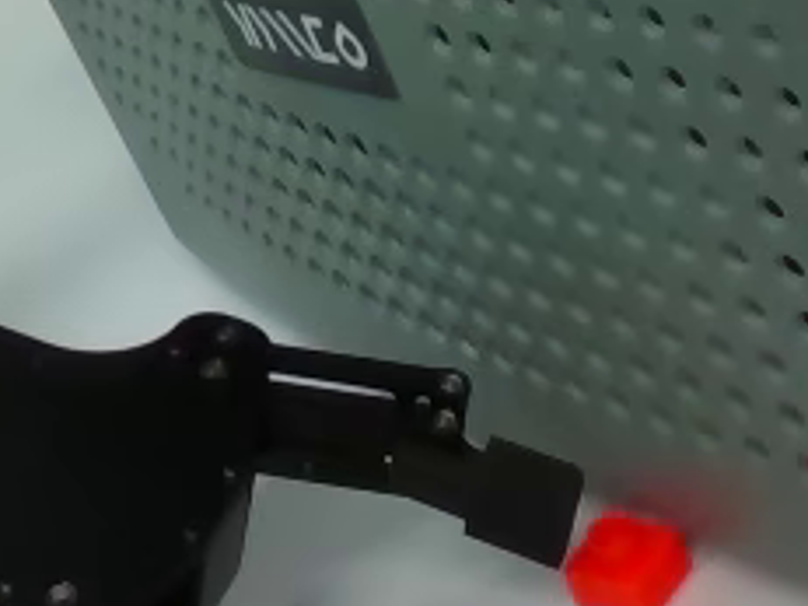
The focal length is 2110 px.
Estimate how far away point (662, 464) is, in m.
0.369
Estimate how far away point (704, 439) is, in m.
0.353
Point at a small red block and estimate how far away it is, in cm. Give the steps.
Location: (631, 565)
Endpoints: (586, 540), (671, 597)
Size in pixels = sqrt((671 - 586)**2 + (597 - 540)**2) = 102 px
True size ~ 1.8 cm
Depth = focal length * true size / size in pixels = 2110 * 1.8 / 102 = 37.2 cm
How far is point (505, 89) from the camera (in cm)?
33.3
